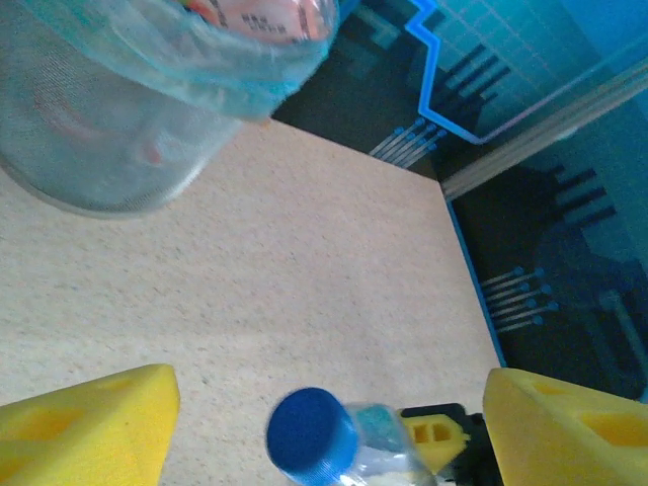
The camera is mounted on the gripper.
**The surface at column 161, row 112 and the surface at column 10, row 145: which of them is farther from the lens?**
The surface at column 10, row 145.

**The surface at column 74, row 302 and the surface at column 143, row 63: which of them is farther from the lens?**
The surface at column 74, row 302.

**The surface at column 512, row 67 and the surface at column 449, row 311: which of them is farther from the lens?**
The surface at column 449, row 311.

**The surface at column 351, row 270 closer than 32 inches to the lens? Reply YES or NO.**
YES.

